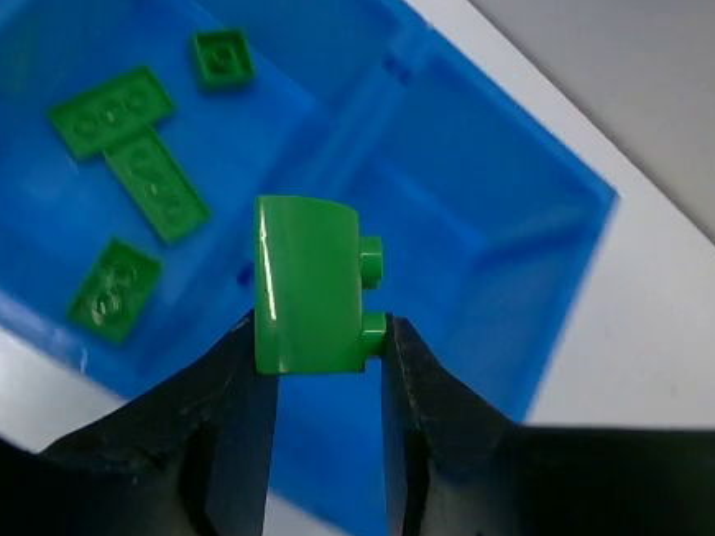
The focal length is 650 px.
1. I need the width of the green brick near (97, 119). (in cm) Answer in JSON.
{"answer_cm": 3.1}
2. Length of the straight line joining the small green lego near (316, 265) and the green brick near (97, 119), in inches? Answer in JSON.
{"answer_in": 10.9}
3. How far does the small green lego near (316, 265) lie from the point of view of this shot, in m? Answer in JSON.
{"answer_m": 0.126}
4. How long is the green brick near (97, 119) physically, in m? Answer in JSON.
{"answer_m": 0.062}
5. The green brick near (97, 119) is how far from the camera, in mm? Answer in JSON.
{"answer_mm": 356}
